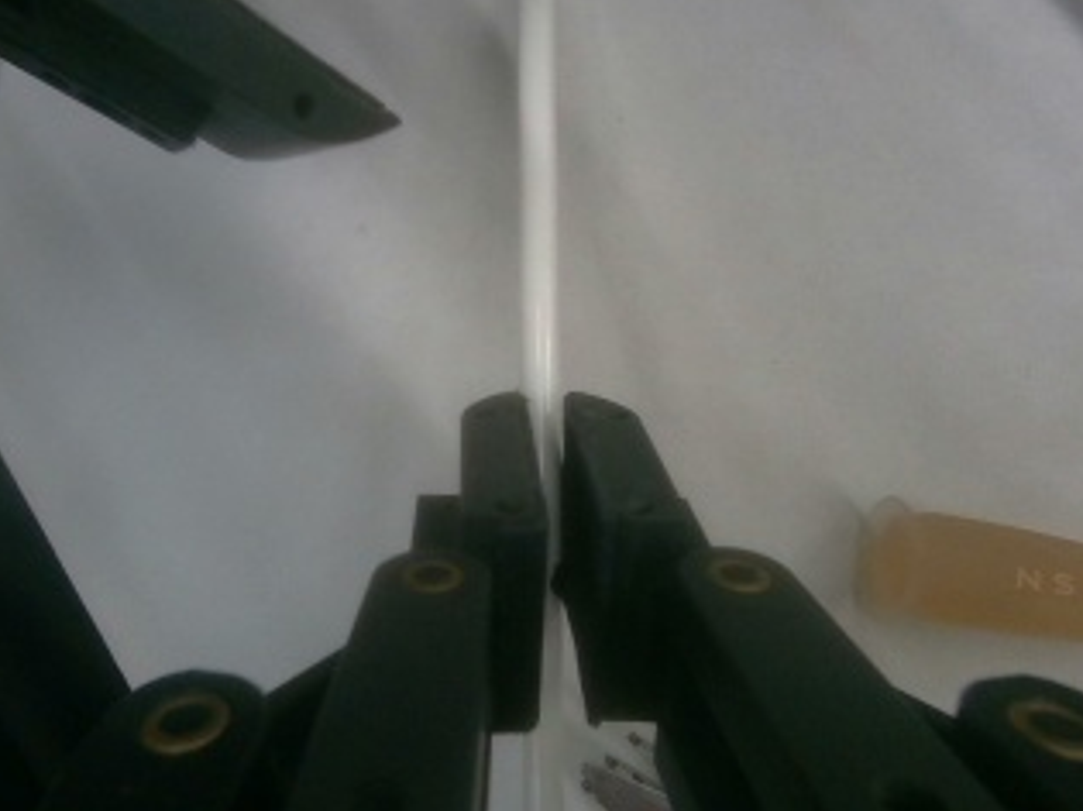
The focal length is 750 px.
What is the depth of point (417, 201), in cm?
15.2
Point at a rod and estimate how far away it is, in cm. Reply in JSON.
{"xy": [538, 211], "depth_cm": 14.5}
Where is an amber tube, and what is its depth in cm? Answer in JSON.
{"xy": [1040, 585], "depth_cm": 11.5}
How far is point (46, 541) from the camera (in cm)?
15.1
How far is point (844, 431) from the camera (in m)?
0.138
